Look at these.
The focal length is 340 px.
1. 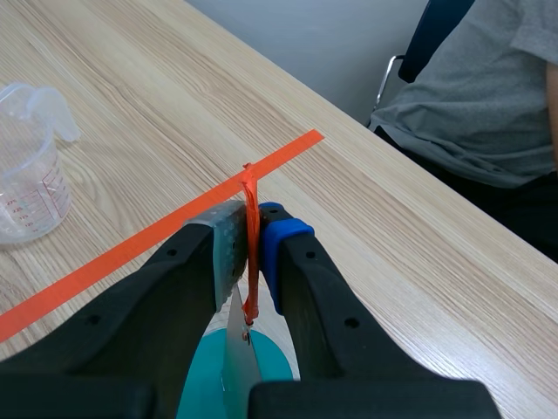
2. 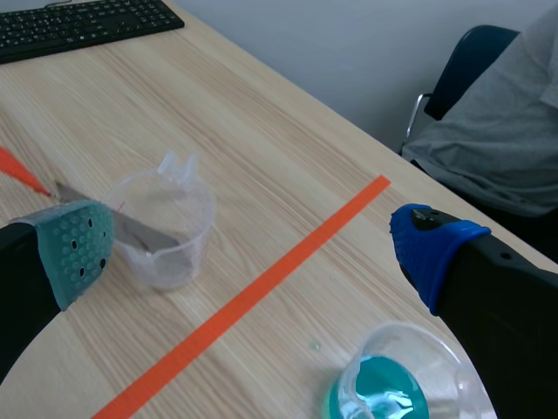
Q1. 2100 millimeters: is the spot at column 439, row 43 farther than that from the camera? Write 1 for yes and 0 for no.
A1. 0

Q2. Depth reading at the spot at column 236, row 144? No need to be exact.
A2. About 482 millimeters from the camera.

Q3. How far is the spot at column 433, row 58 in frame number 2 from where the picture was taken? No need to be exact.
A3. Roughly 878 millimeters.

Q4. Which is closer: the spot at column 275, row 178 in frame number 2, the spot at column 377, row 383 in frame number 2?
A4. I'd say the spot at column 377, row 383 in frame number 2.

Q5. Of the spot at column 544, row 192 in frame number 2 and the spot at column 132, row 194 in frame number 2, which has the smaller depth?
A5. The spot at column 132, row 194 in frame number 2, I think.

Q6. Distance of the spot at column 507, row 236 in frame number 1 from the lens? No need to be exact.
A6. The depth is 381 millimeters.

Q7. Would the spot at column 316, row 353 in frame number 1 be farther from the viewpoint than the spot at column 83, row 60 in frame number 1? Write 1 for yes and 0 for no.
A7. 0

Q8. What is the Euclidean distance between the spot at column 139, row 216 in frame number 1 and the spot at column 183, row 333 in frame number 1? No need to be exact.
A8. Approximately 257 millimeters.

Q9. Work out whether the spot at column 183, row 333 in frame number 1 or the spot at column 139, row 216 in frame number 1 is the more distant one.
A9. The farther one is the spot at column 139, row 216 in frame number 1.

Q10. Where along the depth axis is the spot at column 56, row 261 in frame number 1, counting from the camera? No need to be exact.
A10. Maybe 280 millimeters.

